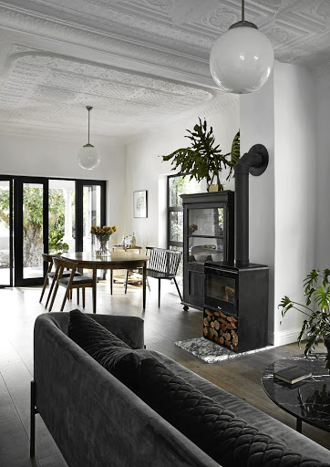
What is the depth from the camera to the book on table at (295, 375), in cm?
213.3
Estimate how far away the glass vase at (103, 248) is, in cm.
589.8
